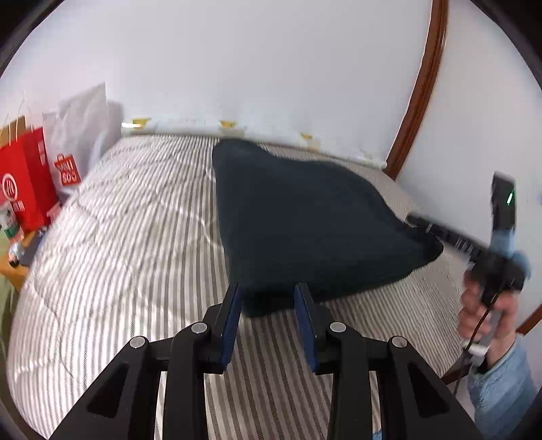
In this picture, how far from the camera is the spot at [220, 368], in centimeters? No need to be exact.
Depth: 6 cm.
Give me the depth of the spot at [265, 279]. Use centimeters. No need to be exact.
Depth: 15 cm.
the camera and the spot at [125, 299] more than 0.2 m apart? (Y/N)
N.
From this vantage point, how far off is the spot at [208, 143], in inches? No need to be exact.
Somewhere near 17 in.
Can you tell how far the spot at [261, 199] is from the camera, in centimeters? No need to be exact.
Close to 23 cm.
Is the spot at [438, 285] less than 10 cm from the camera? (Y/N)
N.
